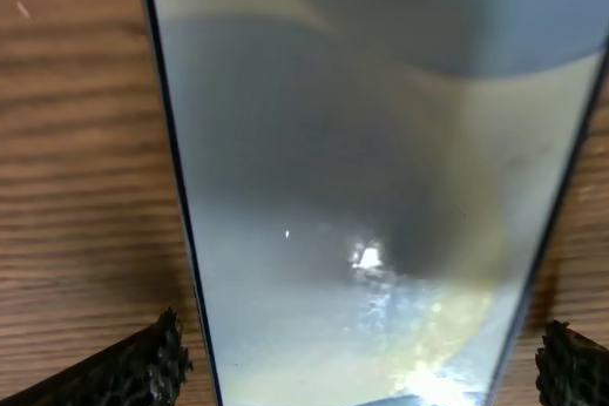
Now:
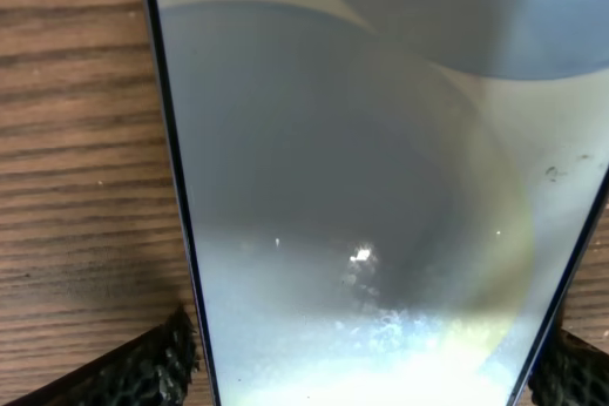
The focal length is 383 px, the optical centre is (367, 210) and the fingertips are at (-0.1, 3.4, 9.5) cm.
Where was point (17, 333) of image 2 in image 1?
[47, 335]
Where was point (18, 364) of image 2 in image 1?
[48, 364]
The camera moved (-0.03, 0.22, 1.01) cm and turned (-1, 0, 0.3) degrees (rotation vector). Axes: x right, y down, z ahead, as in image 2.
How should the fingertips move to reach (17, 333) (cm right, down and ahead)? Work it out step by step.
Match in image 1: (47, 335)
Lens distortion: small
Corrected for the turn = (47, 335) rotated by (1, 0, -0.3) degrees = (49, 329)
Parallax in x = 49 − 17 = 32 px
Pixels from centre = 49 − 367 = -318 px
Depth = (focal length × move right − pixels from centre × move ahead) / parallax = (383 × (-0.03) − (-318) × 1.01) / 32 = (-11.49 − (-321.18)) / 32 = 309.69 / 32 = 9.7 cm
Right of the camera ≈ -9.0 cm
Down from the camera ≈ 3.2 cm
Offset = (right, down, depth) − fingertips = (-9.0, 3.2, 9.7) − (-0.1, 3.4, 9.5) = (-8.9, -0.2, 0.2) cm
Between the fingers? no
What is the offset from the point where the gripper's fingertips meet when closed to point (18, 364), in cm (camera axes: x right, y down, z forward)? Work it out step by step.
Match in image 1: (48, 364)
Lens distortion: small
Corrected for the turn = (48, 364) rotated by (1, 0, -0.3) degrees = (51, 358)
Parallax in x = 51 − 18 = 33 px
Pixels from centre = 51 − 367 = -316 px
Depth = (focal length × move right − pixels from centre × move ahead) / parallax = (383 × (-0.03) − (-316) × 1.01) / 33 = (-11.49 − (-319.16)) / 33 = 307.67 / 33 = 9.3 cm
Right of the camera = (x − centre x) × depth / focal length = (18 − 367) × 9.3 / 383 = -8.5 cm
Down from the camera = (y − centre y) × depth / focal length = (364 − 210) × 9.3 / 383 = 3.7 cm
Offset = (right, down, depth) − fingertips = (-8.5, 3.7, 9.3) − (-0.1, 3.4, 9.5) = (-8.4, 0.3, -0.2) cm
Between the fingers? no
